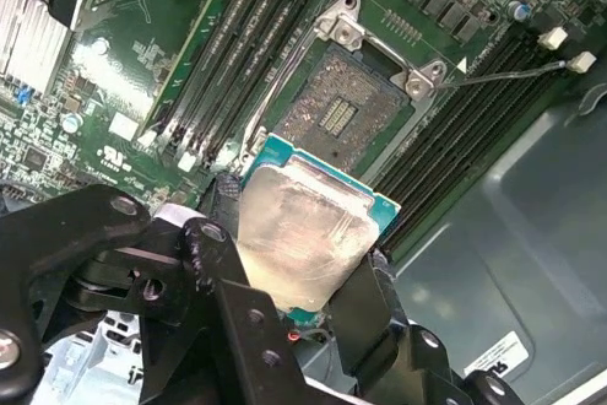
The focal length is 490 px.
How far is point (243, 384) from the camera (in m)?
0.072
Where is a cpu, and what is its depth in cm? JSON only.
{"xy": [308, 241], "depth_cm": 14.4}
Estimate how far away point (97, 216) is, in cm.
9.6
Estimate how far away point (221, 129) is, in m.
0.264
